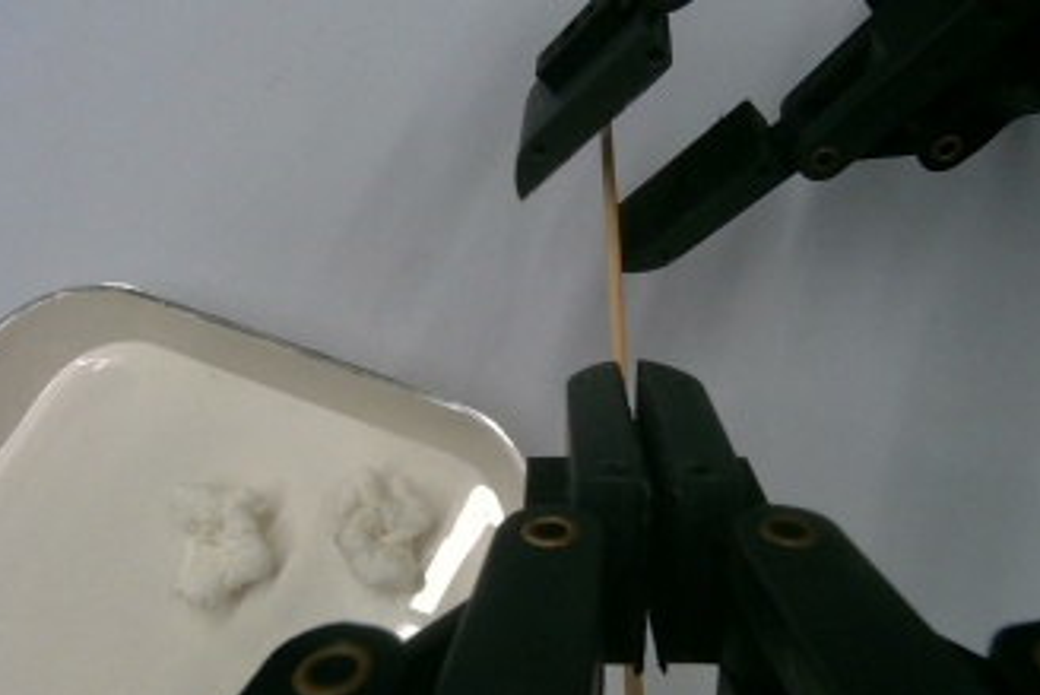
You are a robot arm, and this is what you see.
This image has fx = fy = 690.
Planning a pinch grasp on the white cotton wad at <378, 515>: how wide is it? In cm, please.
2.0 cm
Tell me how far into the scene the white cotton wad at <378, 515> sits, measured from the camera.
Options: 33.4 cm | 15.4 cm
15.4 cm
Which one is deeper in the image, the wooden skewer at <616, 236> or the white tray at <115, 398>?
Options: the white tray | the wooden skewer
the white tray
